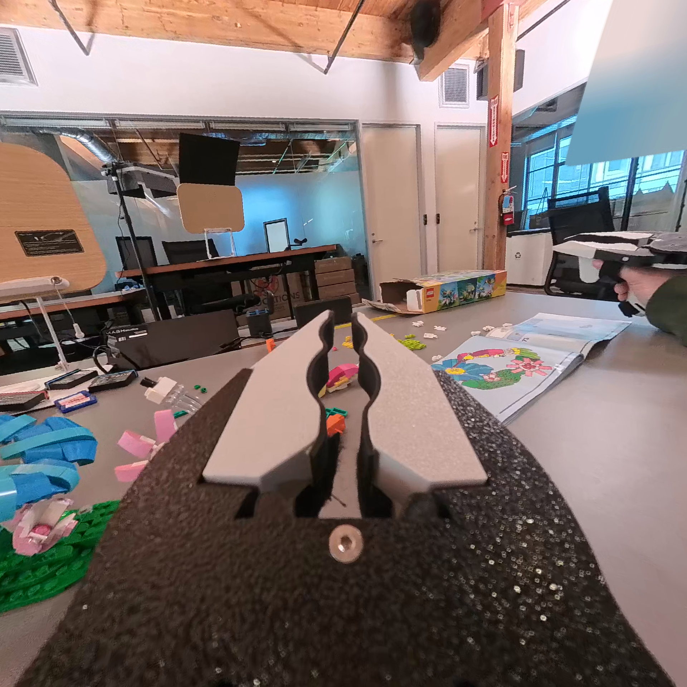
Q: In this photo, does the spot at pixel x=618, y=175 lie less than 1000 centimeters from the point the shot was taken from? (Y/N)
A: Y
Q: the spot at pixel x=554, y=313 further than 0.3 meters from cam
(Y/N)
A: Y
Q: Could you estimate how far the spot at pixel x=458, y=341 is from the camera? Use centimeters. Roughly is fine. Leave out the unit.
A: 46
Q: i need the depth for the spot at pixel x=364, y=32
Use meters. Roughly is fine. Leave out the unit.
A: 3.48
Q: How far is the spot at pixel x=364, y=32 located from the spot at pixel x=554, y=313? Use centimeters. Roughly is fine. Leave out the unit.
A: 473
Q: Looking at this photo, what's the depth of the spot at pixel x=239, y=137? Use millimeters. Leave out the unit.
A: 3544
